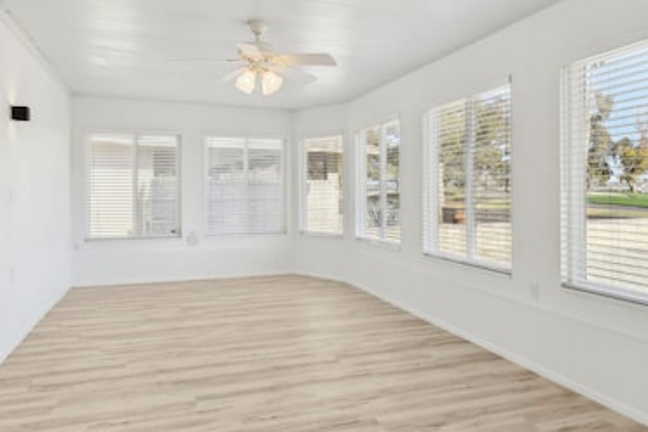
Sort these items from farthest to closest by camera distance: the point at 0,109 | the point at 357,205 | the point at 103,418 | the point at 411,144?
the point at 357,205
the point at 411,144
the point at 0,109
the point at 103,418

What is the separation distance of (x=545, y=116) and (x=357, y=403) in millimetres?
2369

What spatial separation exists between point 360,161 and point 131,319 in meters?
3.44

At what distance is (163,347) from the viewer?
4.66 metres

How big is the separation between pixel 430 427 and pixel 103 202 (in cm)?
605

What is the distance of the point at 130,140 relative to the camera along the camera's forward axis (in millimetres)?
7601

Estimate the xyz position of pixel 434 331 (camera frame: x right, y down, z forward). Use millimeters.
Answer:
(1064, 1098, 4981)

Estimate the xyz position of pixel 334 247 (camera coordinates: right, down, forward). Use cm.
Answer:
(18, 46, 781)

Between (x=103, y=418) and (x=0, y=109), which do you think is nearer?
(x=103, y=418)

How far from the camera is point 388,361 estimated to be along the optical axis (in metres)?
4.14

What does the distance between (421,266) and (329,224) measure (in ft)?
8.52

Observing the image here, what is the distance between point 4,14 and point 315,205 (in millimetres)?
4877

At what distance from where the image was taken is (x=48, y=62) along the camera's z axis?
18.0 ft

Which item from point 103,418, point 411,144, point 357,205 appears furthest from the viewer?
point 357,205

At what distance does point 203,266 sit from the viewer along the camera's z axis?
26.2 ft

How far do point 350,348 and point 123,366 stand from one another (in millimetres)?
1783

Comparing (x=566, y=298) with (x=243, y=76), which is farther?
(x=243, y=76)

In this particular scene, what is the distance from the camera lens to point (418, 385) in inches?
142

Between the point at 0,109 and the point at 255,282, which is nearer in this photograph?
the point at 0,109

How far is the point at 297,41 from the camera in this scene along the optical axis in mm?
4508

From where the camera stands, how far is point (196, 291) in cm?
708

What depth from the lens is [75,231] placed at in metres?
7.43

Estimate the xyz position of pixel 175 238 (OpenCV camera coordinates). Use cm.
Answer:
(-216, 32, 787)
